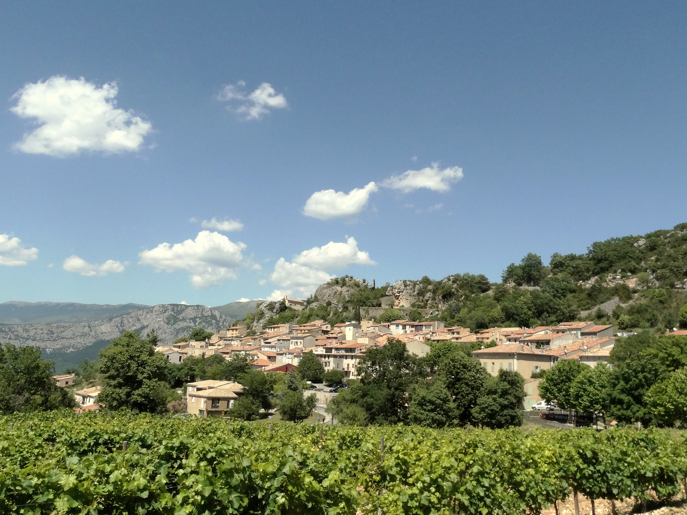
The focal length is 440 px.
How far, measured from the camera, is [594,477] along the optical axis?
36.5 feet

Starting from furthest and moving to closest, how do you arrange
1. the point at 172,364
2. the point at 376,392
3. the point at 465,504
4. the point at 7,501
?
the point at 172,364 > the point at 376,392 > the point at 465,504 > the point at 7,501

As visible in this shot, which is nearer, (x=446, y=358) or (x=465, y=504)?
(x=465, y=504)

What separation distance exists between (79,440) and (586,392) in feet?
122

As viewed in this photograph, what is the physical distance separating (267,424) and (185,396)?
4444cm

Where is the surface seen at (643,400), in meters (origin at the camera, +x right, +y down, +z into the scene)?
(21.73, 10.39, 31.78)

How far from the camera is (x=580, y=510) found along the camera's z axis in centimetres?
1256

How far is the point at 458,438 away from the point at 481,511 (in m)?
4.96

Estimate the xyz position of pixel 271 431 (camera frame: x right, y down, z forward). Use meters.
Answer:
(-2.57, 6.22, 15.70)

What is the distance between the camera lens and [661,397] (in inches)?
1139

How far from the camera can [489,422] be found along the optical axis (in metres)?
32.6

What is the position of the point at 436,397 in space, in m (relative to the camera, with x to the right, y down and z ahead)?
(6.68, 10.15, 31.67)

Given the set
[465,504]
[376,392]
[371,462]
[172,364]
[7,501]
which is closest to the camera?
[7,501]

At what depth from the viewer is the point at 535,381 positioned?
49617 millimetres

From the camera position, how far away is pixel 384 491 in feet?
32.5

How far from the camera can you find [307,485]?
5668 millimetres

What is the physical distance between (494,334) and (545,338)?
41.5ft

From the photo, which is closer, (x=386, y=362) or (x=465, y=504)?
(x=465, y=504)

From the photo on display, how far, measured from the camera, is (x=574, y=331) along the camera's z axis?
70.4 m

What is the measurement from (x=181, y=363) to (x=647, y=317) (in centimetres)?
8035

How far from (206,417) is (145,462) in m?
16.7

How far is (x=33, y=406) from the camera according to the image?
28.5 meters
